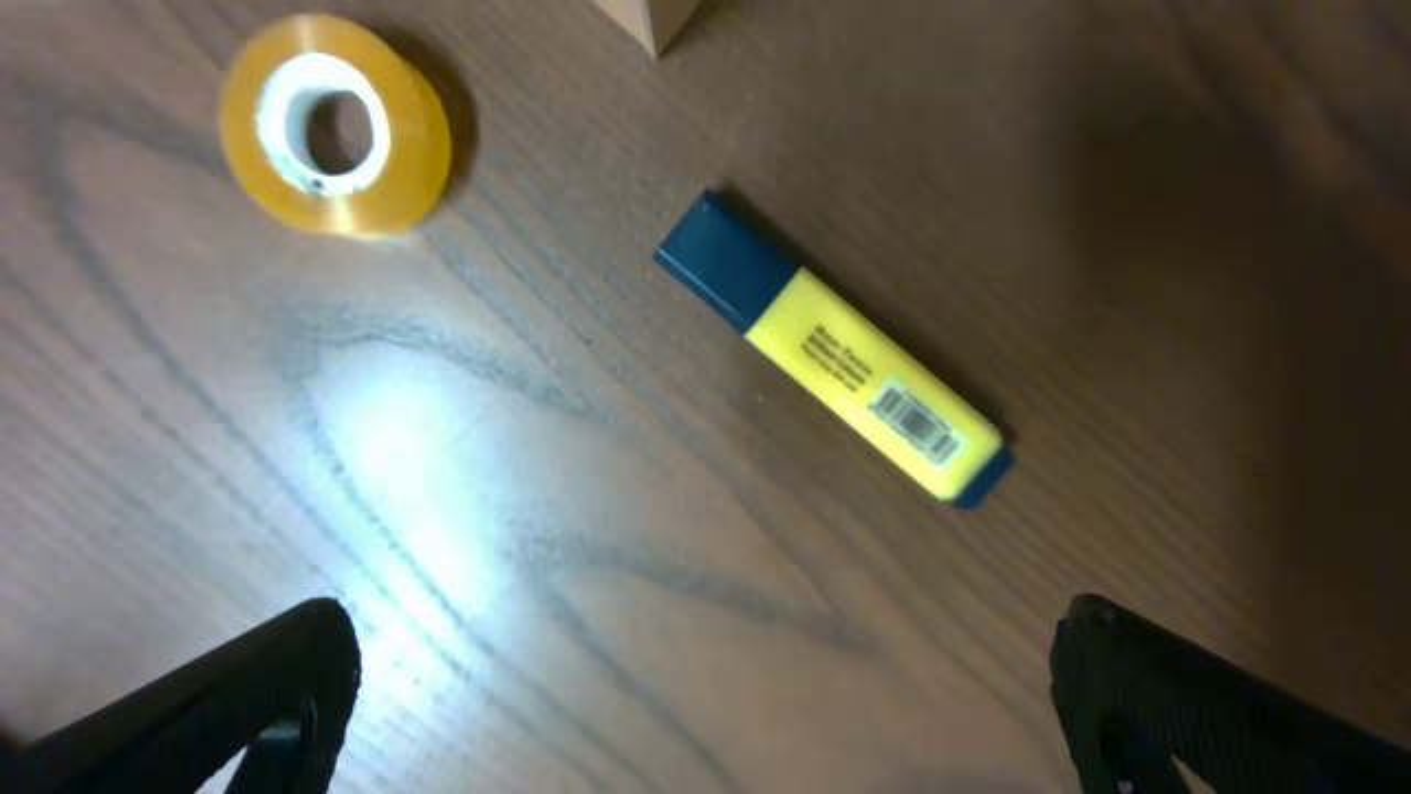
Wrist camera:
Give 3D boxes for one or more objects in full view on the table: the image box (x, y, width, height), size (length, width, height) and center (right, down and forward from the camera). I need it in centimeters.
- yellow tape roll: [220, 15, 232, 221]; [5.7, 5.4, 1.7]; [-9.9, -7.2, 19.4] cm

